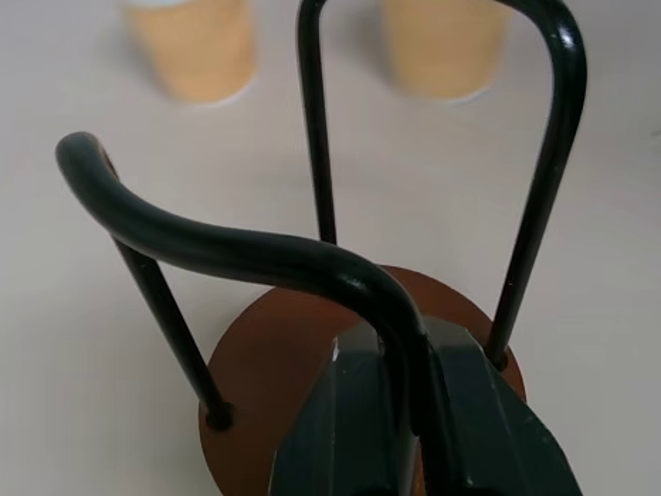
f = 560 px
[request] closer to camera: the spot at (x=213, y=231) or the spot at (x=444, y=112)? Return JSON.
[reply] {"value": "spot at (x=213, y=231)"}
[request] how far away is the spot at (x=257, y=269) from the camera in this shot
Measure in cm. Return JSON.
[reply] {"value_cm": 6.7}
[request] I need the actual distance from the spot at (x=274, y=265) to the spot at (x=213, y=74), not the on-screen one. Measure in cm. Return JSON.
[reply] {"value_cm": 25.5}
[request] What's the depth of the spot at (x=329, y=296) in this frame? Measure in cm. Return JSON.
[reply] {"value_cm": 6.9}
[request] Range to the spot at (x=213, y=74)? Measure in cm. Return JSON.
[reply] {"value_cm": 29.7}
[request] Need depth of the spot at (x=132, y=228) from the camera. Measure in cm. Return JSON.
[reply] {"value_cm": 7.0}
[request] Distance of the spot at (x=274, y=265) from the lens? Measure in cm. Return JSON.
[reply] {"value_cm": 6.6}
